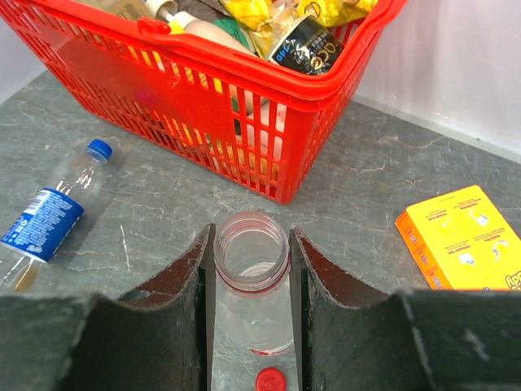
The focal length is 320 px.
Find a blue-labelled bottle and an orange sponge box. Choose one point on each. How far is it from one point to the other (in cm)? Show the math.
Blue-labelled bottle: at (35, 236), depth ≈ 36.1 cm
Orange sponge box: at (461, 243), depth ≈ 35.7 cm
Gap in the image plane ≈ 48.5 cm
Depth gap = 36.1 - 35.7 = 0.4 cm
Total distance = √(gap in the image plane² + depth gap²) = √(48.5² + 0.4²) = 48.5 cm
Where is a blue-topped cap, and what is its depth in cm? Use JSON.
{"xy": [98, 146], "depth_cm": 44.0}
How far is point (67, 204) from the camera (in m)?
0.39
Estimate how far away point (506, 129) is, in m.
0.47
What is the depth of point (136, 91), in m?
0.36
